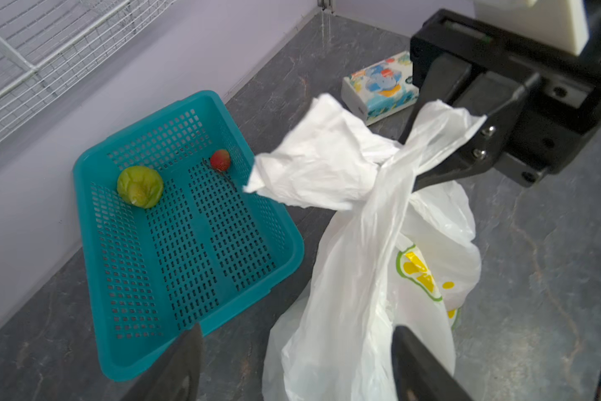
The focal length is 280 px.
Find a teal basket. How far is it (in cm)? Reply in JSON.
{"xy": [185, 260], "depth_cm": 47.0}
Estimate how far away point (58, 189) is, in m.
0.472
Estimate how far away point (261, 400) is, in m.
0.368
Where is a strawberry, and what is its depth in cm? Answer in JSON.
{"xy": [222, 161], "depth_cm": 52.1}
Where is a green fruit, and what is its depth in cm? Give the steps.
Pixel: (140, 185)
Edge pixels: (132, 204), (147, 167)
Size in the image = sqrt((147 - 132)**2 + (204 - 167)**2) = 40 px
Actual size ~ 7.0 cm
Distance from the camera = focal length * actual size / size in the image = 280 * 7.0 / 40 = 49.0 cm
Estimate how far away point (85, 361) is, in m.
0.423
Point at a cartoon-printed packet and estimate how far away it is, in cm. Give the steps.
Pixel: (378, 91)
Edge pixels: (370, 66), (393, 113)
Size in the image = sqrt((393 - 370)**2 + (113 - 66)**2) = 52 px
Actual size ~ 9.2 cm
Distance from the camera = focal length * actual size / size in the image = 280 * 9.2 / 52 = 49.5 cm
